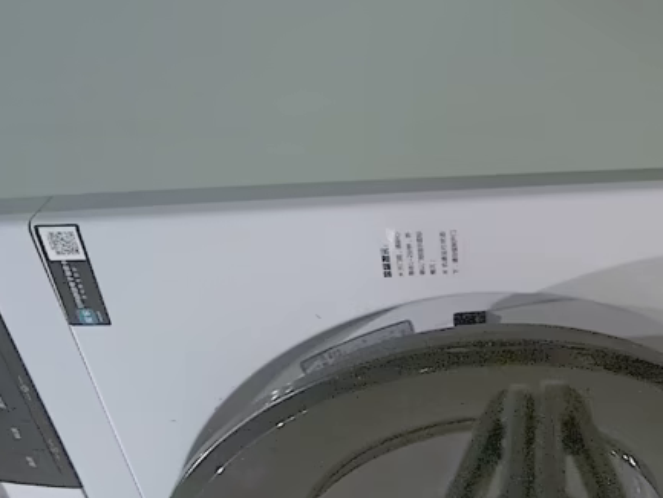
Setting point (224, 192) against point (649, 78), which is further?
point (224, 192)

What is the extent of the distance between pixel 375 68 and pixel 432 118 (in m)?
0.037

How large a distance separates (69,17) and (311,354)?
0.214 metres

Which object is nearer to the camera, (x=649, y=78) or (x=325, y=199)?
(x=649, y=78)

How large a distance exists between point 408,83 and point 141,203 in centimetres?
16.2

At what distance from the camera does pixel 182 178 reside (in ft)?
1.390

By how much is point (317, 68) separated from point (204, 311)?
162 mm

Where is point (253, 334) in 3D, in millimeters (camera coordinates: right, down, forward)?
(-45, 51, 471)

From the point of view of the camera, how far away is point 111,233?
455mm

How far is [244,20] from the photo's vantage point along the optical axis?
1.257ft

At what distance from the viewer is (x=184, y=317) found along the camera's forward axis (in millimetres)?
473

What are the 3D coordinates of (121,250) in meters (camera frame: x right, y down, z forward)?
(-0.111, 0.002, 0.458)

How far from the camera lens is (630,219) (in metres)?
0.404

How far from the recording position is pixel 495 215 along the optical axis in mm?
413

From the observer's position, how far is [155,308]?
0.475 metres

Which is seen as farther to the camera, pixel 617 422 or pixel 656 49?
pixel 617 422

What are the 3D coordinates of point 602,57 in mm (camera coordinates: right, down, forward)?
(134, -98, 366)

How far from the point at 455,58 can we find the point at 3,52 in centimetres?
21.2

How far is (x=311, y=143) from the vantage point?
40.5cm

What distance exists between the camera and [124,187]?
1.424 feet

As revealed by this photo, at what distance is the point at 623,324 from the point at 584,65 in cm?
16.4
